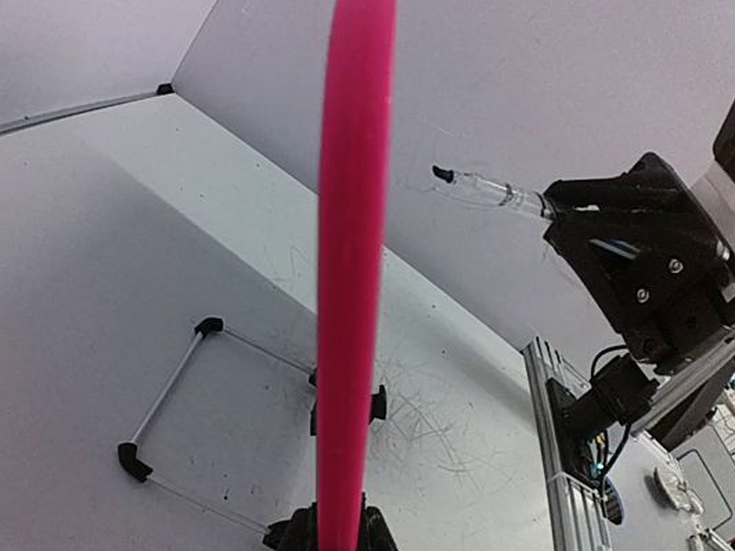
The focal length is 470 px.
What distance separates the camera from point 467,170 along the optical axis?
66.8 centimetres

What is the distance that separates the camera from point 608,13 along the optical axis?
1.759 feet

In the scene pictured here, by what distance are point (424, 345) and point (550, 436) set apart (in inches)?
8.62

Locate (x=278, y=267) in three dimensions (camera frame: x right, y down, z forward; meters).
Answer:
(-0.094, -0.008, 0.493)

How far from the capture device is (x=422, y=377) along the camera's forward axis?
0.51 m

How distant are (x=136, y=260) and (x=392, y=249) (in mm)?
438

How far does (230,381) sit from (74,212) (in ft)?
0.67

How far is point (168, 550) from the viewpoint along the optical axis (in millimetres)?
216

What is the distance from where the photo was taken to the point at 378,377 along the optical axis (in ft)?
1.50

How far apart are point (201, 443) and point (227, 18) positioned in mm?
627

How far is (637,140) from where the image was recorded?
1.966ft

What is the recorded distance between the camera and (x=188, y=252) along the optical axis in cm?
41.9

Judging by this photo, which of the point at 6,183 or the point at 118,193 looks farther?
the point at 118,193

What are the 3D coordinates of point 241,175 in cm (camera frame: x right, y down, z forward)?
(-16.5, -13.3, 59.6)

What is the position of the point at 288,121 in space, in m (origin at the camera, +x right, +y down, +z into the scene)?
(-0.118, -0.235, 0.685)

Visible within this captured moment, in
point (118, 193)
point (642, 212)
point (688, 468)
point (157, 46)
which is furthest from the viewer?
point (688, 468)

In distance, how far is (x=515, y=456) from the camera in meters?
0.51

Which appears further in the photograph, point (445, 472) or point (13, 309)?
point (445, 472)

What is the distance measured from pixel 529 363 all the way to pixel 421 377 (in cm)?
30.5

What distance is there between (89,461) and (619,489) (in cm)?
70.8

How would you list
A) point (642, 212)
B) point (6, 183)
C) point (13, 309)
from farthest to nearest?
1. point (6, 183)
2. point (13, 309)
3. point (642, 212)

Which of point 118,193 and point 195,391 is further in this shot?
point 118,193

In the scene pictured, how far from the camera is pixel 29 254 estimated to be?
0.963ft
